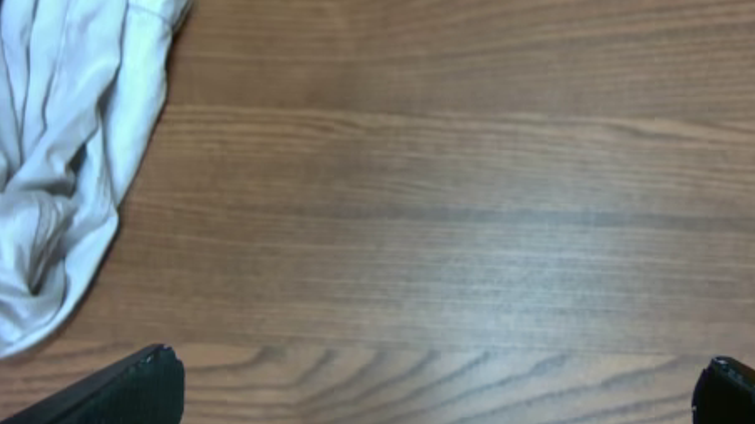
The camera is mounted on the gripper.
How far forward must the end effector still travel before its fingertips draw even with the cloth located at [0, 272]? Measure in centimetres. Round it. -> 15 centimetres
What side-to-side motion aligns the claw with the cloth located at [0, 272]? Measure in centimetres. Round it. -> 22 centimetres to the left
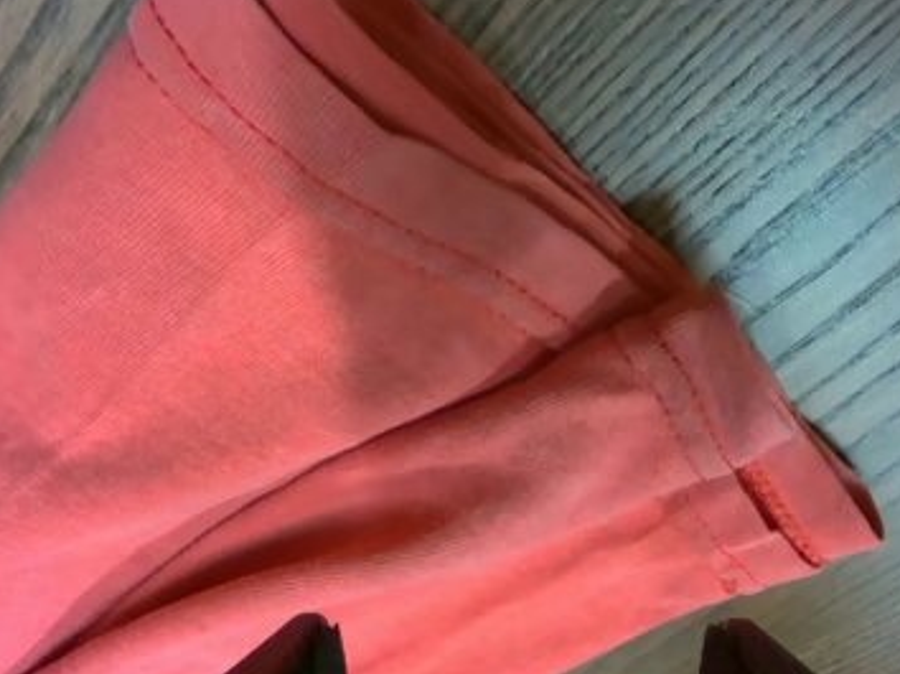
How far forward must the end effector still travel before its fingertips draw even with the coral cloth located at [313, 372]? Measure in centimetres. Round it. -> 6 centimetres
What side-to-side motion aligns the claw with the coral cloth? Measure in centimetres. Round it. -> 4 centimetres to the left
